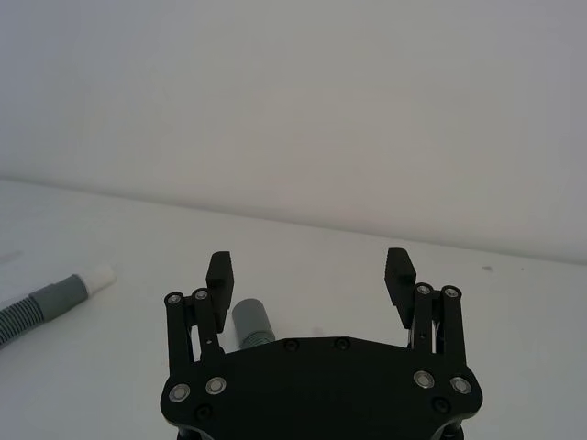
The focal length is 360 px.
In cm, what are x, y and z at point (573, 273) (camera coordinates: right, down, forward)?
(31.8, 6.2, 40.7)

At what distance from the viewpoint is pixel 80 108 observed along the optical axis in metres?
0.47

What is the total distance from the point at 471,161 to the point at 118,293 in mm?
406

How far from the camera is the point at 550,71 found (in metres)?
0.34

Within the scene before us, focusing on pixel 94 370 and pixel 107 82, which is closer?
pixel 94 370

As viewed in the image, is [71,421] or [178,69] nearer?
[71,421]

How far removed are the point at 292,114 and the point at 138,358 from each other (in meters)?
0.30

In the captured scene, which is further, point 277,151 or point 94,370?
point 277,151

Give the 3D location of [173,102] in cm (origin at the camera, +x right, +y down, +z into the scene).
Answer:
(-15.0, -14.6, 44.3)

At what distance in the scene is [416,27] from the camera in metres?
0.35

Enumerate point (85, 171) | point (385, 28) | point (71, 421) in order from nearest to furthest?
point (71, 421), point (385, 28), point (85, 171)

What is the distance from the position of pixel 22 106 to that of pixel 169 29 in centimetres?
25.5

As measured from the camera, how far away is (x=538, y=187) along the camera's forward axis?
40.8 cm

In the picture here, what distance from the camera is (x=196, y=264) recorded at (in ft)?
1.34

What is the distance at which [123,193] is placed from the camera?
0.54m

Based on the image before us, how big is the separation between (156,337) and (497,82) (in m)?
0.41

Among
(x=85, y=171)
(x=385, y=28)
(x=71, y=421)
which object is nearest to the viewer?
(x=71, y=421)

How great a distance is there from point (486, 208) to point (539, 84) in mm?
145

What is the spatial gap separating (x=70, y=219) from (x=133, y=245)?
117 mm

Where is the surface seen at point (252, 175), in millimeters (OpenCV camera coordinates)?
(-56, -58, 475)

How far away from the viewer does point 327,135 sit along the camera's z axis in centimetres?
42.4

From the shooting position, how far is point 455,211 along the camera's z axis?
44.3 centimetres

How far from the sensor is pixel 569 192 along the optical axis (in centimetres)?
40.4
